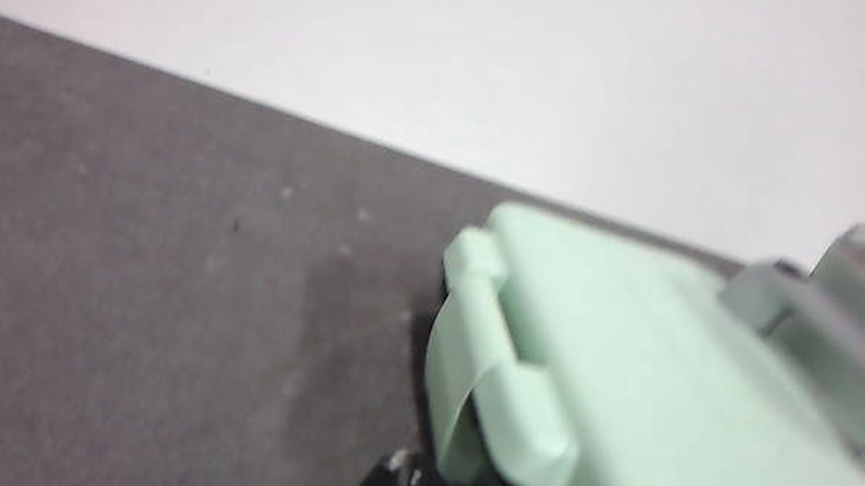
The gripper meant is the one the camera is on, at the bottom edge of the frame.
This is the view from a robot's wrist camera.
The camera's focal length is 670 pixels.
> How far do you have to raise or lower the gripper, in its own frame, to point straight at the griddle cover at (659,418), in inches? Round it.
2 down
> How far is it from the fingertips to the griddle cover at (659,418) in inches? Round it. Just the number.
6
